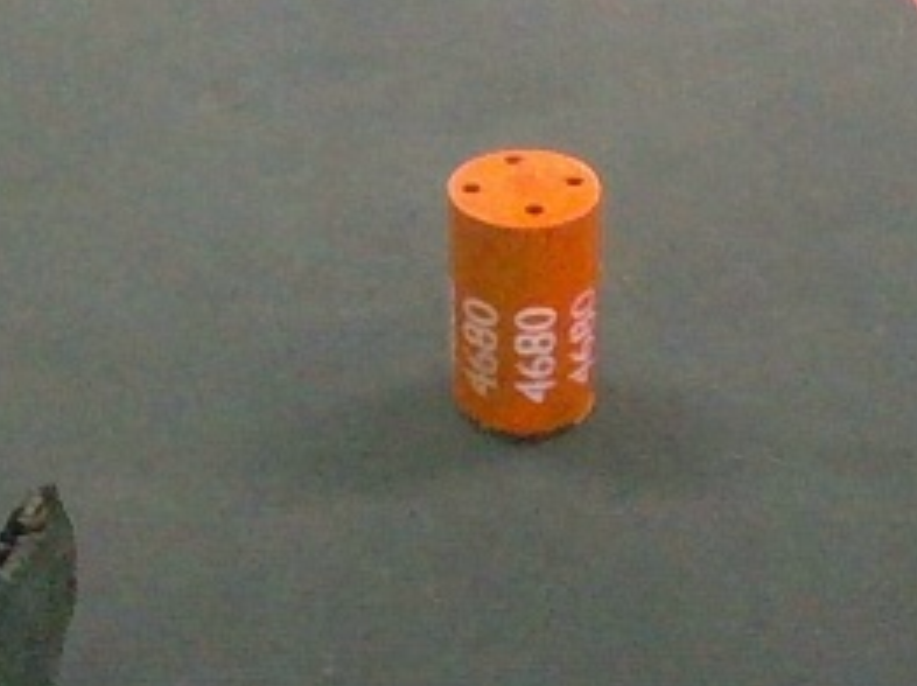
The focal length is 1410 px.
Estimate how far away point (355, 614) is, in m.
0.38
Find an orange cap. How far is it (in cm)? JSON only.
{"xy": [523, 292], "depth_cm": 40.7}
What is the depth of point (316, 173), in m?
0.59
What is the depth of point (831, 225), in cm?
55.7
